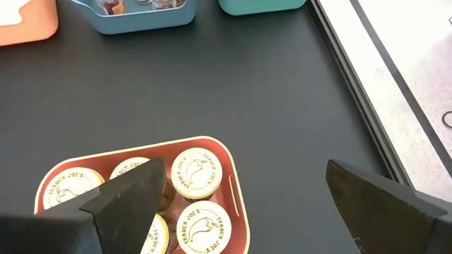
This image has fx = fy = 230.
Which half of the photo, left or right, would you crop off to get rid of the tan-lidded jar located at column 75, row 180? left
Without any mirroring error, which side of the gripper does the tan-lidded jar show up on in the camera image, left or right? left
